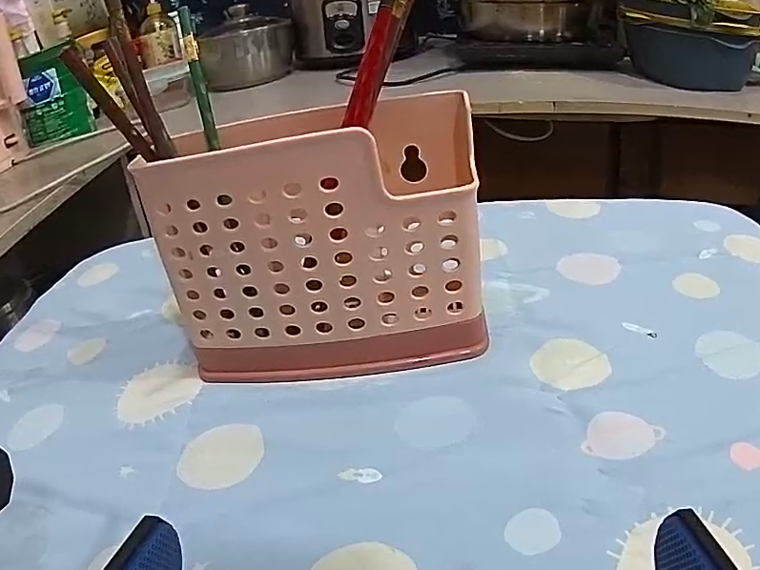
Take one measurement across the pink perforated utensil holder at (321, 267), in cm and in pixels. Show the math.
Real size ≈ 15.7 cm
Opposite edges: (295, 117), (335, 377)
Size in pixels = √((335 - 295)² + (377 - 117)²) = 263 px
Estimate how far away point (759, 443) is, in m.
0.27
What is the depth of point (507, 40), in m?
0.87
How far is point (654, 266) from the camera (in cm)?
41.6
